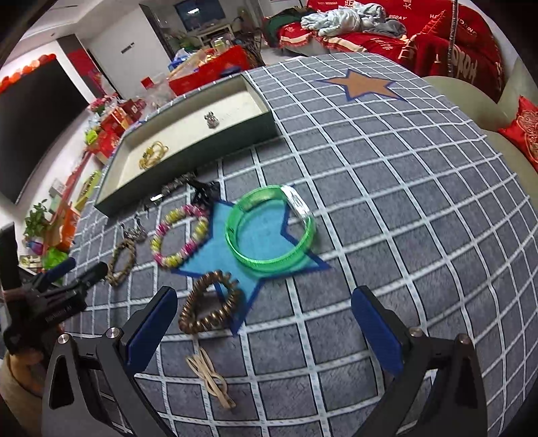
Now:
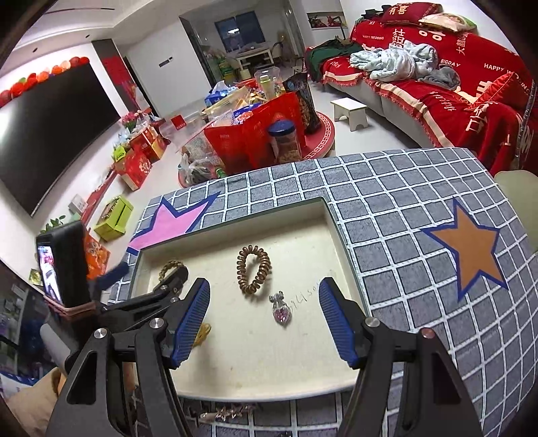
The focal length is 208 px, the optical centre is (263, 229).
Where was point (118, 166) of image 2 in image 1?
[91, 147]
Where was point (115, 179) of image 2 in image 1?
[90, 158]
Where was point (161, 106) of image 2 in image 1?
[126, 90]
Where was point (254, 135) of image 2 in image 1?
[208, 79]
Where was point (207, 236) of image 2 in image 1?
[170, 112]
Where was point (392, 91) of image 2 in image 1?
[338, 42]
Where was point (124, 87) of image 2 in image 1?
[90, 77]
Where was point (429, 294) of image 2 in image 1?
[319, 100]
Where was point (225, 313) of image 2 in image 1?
[178, 140]
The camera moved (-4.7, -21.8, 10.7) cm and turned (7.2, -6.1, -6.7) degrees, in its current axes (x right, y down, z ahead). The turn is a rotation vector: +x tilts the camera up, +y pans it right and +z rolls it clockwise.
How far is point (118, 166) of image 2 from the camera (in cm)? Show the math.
Match in image 1: (91, 147)
Lens distortion: too large to triangulate
Depth ~ 173.1 cm
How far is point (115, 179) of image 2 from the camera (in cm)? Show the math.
Match in image 1: (90, 158)
Lens distortion: too large to triangulate
Depth ~ 169.3 cm
